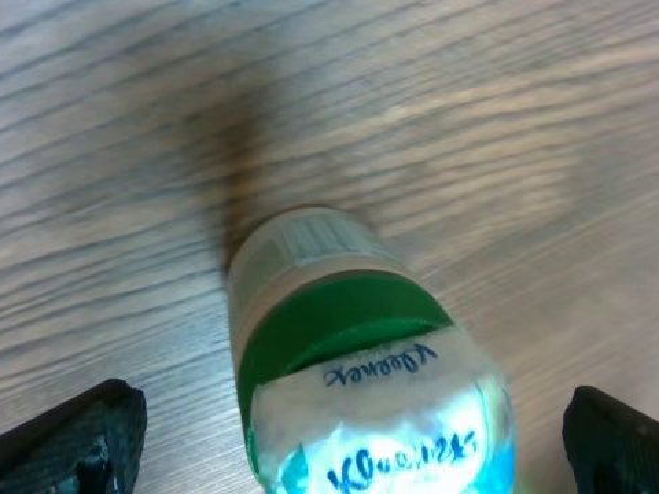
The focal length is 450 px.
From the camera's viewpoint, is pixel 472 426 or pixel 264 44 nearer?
pixel 472 426

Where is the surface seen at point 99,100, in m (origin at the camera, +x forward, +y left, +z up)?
(0.144, 0.073, 0.047)

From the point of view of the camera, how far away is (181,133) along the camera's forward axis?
0.154 m

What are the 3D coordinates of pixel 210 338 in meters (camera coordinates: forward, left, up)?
(0.190, 0.050, -0.038)

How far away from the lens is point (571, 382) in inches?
10.47

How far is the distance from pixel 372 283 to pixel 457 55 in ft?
0.337

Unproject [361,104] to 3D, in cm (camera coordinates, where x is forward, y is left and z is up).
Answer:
(16.6, -1.2, 5.3)

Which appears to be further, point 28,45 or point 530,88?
point 530,88

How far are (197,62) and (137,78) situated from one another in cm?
1.9

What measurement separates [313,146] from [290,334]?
0.083 metres

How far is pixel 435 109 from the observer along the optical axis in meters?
0.173

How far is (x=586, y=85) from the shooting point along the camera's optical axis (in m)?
0.186

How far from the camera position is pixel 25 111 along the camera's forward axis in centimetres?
14.1

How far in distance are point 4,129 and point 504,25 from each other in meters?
0.176

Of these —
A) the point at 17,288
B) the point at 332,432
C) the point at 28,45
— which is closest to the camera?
the point at 332,432

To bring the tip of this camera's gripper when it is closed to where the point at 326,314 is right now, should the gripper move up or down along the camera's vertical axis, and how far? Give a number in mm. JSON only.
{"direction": "up", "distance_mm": 17}

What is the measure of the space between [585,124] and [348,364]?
6.59 inches

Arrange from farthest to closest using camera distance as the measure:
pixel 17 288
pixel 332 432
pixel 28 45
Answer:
pixel 17 288 > pixel 28 45 > pixel 332 432

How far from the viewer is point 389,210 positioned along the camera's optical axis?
0.187m

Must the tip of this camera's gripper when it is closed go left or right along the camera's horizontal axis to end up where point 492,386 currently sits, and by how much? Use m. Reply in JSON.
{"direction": "right", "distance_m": 0.030}

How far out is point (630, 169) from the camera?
0.691 feet

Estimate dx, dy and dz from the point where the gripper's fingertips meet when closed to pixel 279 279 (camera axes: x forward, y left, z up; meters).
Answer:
(0.035, 0.018, 0.025)

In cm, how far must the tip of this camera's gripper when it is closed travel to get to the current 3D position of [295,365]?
1.4

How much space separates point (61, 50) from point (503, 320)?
218 mm

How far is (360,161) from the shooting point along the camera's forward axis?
0.573 ft

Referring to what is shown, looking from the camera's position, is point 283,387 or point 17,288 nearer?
point 283,387

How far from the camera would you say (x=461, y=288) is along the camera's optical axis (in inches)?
8.42
